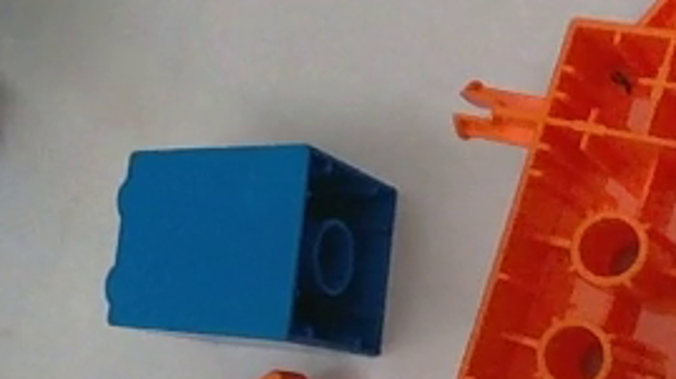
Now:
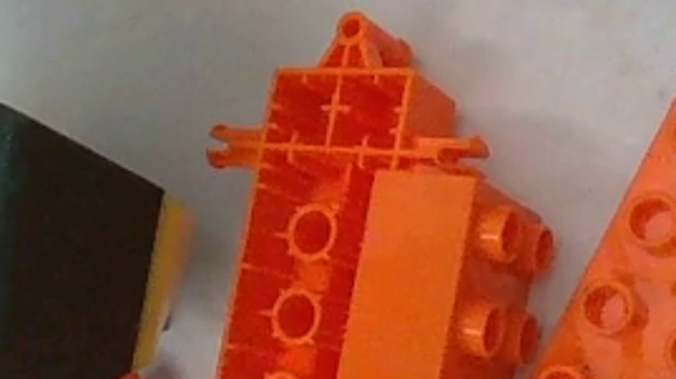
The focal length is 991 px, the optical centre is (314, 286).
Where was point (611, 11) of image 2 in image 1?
out of view
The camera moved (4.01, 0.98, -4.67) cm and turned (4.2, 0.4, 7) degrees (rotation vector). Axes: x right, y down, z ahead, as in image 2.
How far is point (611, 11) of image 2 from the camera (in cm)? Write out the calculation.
Match in image 1: out of view, so can't triangulate
Depth by eye ≈ 18.4 cm
